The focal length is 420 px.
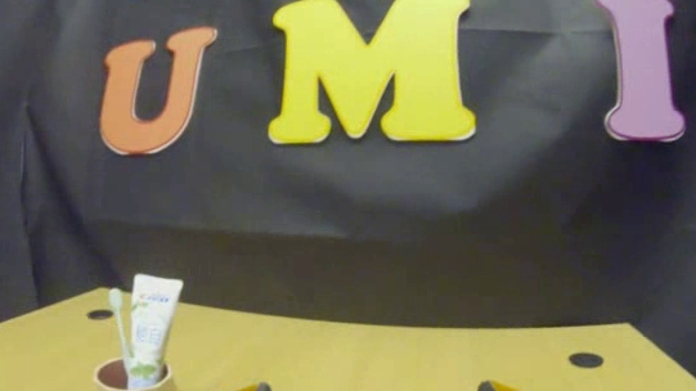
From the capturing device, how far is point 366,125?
691 mm

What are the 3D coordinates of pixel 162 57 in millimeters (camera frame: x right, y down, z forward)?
(-418, -353, 812)

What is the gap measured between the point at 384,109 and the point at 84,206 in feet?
2.32

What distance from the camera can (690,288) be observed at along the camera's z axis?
54.8 centimetres

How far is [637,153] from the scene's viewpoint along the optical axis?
1.854 ft

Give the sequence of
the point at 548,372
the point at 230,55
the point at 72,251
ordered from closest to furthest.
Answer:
the point at 548,372, the point at 230,55, the point at 72,251

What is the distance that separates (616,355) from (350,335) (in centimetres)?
45.2

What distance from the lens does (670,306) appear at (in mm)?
561

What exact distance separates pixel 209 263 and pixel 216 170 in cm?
20.3

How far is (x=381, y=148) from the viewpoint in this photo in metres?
0.68

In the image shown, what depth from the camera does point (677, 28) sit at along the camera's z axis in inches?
20.07

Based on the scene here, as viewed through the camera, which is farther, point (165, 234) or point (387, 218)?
point (165, 234)

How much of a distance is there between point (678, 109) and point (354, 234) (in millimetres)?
630

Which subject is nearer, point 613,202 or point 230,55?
point 613,202

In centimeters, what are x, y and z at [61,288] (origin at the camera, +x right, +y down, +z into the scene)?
(-76.3, 26.1, 86.7)

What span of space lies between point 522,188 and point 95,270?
0.94 metres

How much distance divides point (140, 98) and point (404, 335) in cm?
76.8

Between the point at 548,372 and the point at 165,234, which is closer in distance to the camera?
the point at 548,372

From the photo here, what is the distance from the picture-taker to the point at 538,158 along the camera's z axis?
0.61m

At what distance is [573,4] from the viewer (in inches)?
22.70

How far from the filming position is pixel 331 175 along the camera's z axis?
70.2 cm

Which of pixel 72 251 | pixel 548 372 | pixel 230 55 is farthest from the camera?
pixel 72 251

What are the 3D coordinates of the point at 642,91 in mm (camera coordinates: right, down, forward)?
(486, -207, 543)
